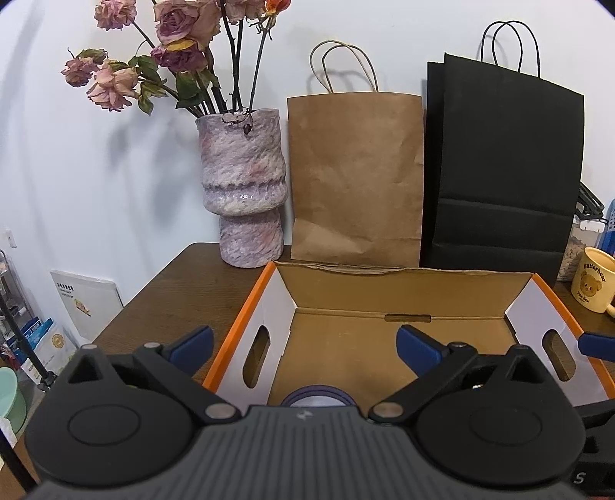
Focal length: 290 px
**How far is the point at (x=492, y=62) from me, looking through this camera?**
0.324 m.

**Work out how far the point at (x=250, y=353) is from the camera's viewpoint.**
0.234 m.

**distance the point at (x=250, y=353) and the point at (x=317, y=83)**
0.410 m.

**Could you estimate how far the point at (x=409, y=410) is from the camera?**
0.059 m.

